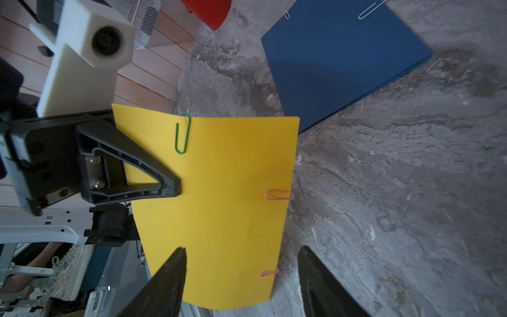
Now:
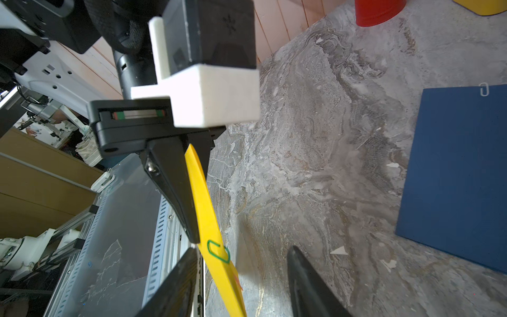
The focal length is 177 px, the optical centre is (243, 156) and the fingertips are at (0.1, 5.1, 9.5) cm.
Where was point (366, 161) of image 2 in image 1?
[256, 108]
